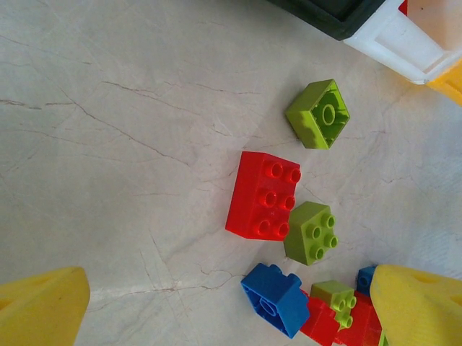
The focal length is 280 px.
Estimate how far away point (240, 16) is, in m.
0.158
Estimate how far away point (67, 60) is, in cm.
11.2
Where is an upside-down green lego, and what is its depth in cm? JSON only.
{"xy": [317, 114], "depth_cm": 17.6}
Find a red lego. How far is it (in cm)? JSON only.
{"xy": [263, 194], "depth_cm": 15.3}
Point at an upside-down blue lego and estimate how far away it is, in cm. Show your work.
Pixel: (276, 299)
Endpoints: (249, 273), (307, 318)
Span in pixels = sqrt((307 - 249)**2 + (318 - 273)**2) = 73 px
Real span ~ 4.3 cm
Distance = focal length * real span / span in pixels = 280 * 4.3 / 73 = 16.5 cm
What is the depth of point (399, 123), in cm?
28.6
